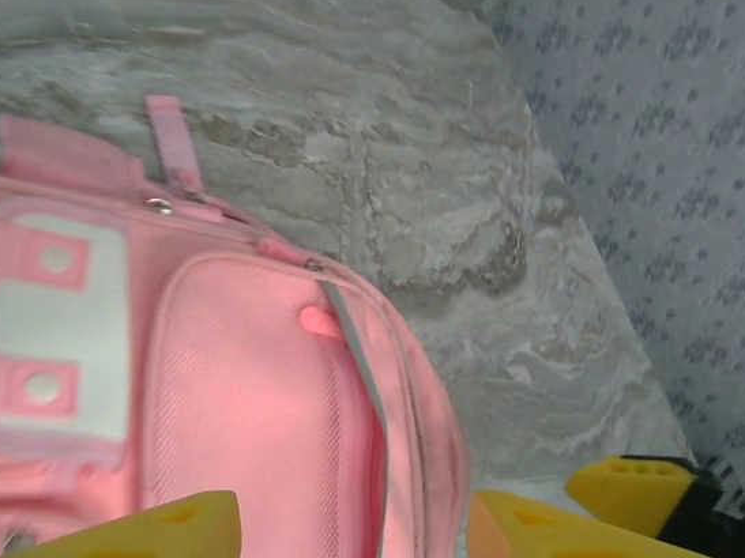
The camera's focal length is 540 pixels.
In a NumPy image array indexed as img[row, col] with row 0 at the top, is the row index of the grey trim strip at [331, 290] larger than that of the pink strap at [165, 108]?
yes
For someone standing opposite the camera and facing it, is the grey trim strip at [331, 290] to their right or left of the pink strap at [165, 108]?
left
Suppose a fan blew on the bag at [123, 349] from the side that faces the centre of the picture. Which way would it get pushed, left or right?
left
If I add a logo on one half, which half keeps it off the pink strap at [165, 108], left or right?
right
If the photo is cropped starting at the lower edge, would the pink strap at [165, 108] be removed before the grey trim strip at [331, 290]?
no
